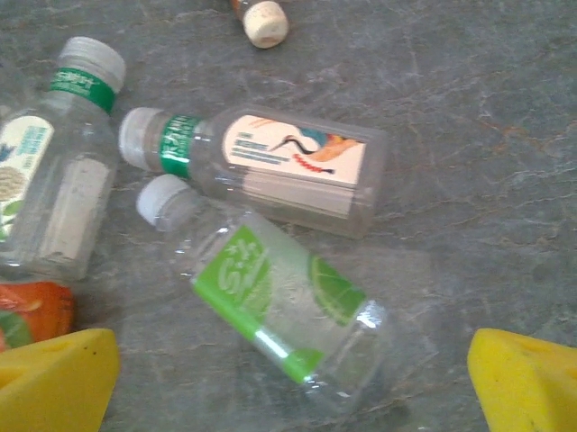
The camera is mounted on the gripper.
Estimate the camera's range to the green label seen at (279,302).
Depth: 0.168 m.

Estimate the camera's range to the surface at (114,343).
Depth: 0.093 m.

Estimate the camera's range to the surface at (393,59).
Depth: 0.280 m.

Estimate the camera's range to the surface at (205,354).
Depth: 0.219 m.

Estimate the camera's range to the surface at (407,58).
Depth: 0.279 m.

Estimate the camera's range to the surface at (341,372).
Depth: 0.161 m.

